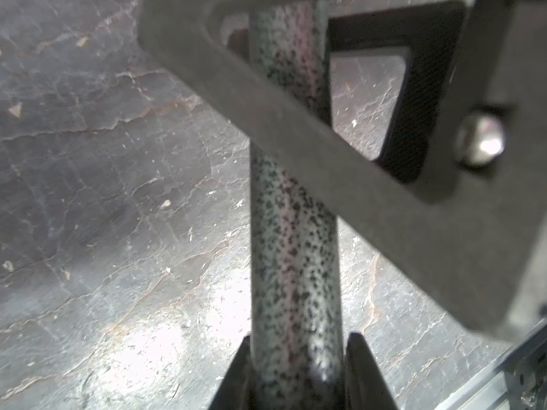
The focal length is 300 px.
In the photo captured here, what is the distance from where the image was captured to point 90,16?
0.514ft

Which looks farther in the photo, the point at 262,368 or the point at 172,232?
the point at 172,232

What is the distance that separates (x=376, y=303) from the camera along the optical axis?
228 mm

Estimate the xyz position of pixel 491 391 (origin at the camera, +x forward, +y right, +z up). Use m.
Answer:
(0.281, 0.209, -0.166)

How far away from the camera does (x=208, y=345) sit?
189 mm

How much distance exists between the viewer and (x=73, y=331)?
16.7cm

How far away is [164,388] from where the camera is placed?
183 millimetres

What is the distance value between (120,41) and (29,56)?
4.0 cm

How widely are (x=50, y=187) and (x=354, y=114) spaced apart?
0.595ft

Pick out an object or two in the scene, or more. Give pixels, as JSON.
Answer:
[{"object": "small hoe", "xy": [292, 251]}]

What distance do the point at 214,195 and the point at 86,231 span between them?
6.5cm

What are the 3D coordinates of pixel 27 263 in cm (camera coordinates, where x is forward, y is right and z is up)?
(15.8, -11.5, -2.5)

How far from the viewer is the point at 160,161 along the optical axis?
0.567 feet

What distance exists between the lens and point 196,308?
0.609 ft

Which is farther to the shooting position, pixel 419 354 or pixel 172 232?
pixel 419 354

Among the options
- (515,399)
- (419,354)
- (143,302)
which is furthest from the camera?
(515,399)

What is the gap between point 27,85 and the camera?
152 mm
